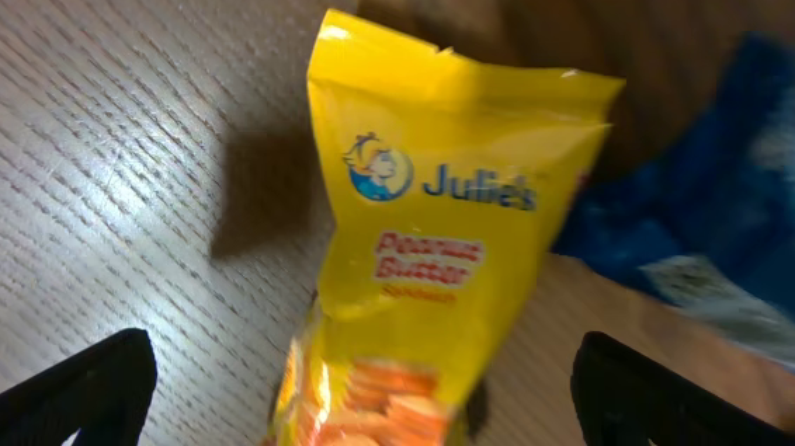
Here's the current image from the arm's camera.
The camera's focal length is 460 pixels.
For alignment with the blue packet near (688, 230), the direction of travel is right.
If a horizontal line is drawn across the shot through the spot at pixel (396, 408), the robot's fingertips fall above it.
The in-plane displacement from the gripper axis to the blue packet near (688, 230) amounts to 6.7 cm to the right and 2.6 cm up.
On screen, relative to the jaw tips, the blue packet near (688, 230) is higher.
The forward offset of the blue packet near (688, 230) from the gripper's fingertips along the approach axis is 0.7 cm.
